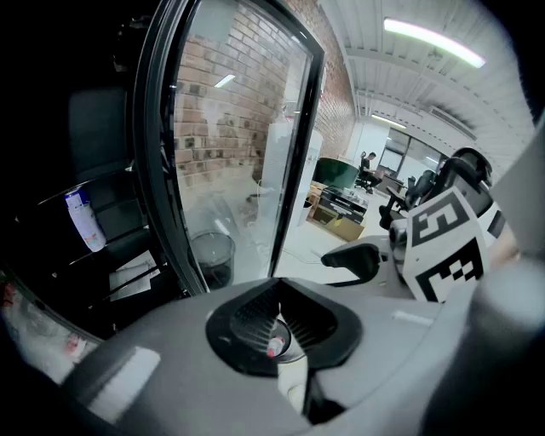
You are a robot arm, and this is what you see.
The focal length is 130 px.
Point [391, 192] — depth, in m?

Roughly 0.738 m from the viewpoint.

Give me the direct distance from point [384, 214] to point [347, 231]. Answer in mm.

I get 412 mm.

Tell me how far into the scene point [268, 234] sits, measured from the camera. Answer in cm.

The camera is 50.3 cm from point [268, 234].

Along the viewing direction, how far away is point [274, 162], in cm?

It's 34.3 cm away.

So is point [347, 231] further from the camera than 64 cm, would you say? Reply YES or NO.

YES

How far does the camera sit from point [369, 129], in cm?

I'd say 320.8 cm.

